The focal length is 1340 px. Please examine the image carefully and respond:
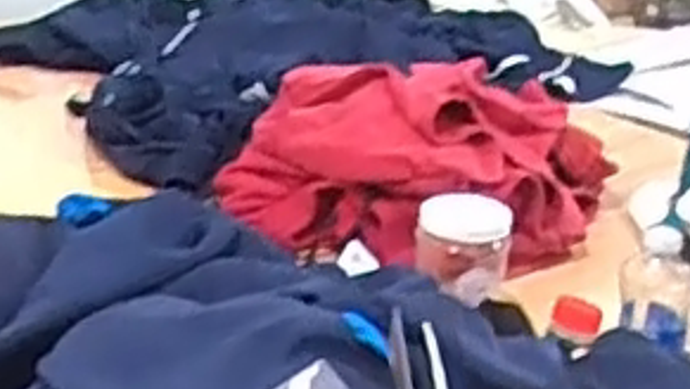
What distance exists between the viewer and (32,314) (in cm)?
74.0

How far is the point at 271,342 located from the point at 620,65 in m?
1.635

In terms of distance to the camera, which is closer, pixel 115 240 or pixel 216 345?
pixel 216 345

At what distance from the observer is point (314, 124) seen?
1545mm

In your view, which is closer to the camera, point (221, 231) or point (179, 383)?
point (179, 383)

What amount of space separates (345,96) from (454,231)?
29.5cm

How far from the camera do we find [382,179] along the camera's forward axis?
57.68 inches

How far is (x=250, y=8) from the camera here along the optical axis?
204.3 centimetres

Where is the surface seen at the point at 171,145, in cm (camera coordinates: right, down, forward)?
(-20.4, -5.7, 159.5)

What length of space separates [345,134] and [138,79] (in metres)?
0.319

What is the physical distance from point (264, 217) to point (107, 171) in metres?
0.310

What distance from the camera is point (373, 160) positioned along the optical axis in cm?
147.4

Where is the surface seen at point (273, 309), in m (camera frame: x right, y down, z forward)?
(-0.034, 0.055, 0.642)

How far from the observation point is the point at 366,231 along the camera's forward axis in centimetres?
146.6

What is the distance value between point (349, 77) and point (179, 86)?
21.8cm

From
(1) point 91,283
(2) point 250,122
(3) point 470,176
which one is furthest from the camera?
(2) point 250,122

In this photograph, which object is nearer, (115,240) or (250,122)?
(115,240)

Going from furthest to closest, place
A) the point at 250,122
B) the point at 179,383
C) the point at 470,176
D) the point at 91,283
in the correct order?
the point at 250,122 > the point at 470,176 > the point at 91,283 > the point at 179,383

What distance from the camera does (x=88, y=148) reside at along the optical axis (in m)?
1.764

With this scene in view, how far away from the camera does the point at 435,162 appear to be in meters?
1.438

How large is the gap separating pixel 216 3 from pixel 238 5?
4.4 centimetres

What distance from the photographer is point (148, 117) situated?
1.637 m

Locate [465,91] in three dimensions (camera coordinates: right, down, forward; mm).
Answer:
(143, -122, 1580)
